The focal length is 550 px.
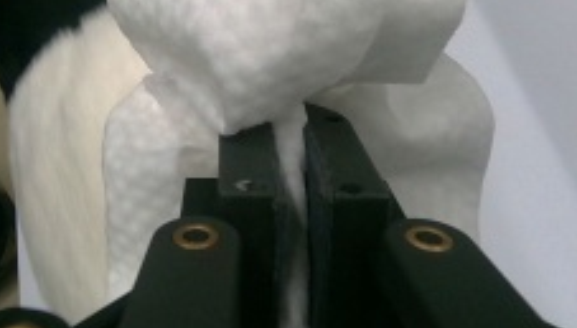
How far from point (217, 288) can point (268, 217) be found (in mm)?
17

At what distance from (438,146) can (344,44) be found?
4.7 cm

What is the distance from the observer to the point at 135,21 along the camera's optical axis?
92 millimetres

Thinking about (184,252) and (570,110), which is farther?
(570,110)

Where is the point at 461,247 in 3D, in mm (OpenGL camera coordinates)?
(21, -10, -71)

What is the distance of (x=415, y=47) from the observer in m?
0.10

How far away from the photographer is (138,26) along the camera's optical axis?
9.2 centimetres

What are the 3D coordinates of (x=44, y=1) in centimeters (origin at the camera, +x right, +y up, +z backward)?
(-6.7, 4.5, -14.2)

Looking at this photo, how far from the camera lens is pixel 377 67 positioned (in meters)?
0.10

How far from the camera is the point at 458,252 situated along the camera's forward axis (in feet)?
0.23

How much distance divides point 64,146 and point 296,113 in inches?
2.65

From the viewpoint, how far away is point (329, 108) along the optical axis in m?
0.12

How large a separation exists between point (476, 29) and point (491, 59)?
0.062 ft

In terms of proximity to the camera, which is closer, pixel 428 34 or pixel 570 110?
pixel 428 34

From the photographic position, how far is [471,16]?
0.29m

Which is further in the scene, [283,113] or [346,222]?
[283,113]

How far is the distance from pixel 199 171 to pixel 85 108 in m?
0.05

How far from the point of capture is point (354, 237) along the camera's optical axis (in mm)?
78

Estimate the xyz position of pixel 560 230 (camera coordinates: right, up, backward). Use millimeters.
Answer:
(110, -26, -243)

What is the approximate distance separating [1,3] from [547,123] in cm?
23.2

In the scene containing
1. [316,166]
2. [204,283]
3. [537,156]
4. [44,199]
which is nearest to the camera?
[204,283]

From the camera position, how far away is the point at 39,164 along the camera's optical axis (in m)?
0.15

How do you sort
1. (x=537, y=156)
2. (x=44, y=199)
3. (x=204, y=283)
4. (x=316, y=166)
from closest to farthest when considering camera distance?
(x=204, y=283) → (x=316, y=166) → (x=44, y=199) → (x=537, y=156)
